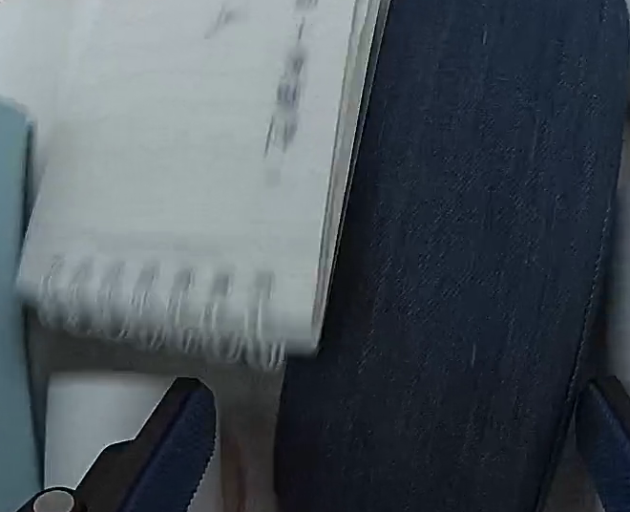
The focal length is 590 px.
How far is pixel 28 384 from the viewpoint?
0.130m

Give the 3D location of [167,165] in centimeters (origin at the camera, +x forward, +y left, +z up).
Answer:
(11.6, 3.0, 1.8)

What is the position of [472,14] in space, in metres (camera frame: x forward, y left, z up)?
(0.107, -0.030, 0.048)

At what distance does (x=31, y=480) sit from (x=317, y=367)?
0.263 feet

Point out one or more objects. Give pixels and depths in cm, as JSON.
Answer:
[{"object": "navy case", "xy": [465, 249], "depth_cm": 10.0}]

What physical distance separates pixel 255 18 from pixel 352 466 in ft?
0.312

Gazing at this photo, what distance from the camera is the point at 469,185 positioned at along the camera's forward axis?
10.1 cm

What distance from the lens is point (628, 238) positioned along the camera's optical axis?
10.6cm

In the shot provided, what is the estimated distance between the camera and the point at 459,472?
98mm

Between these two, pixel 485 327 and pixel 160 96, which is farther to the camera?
pixel 160 96

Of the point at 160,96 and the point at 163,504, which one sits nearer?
the point at 163,504

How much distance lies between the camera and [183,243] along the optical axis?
4.35 inches

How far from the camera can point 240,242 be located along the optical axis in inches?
4.22

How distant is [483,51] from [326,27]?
3.4cm

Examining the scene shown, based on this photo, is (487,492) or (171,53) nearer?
(487,492)

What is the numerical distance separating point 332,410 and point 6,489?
0.270 ft

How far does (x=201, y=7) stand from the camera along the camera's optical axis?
12.8 centimetres

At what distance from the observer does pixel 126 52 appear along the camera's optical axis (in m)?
0.130
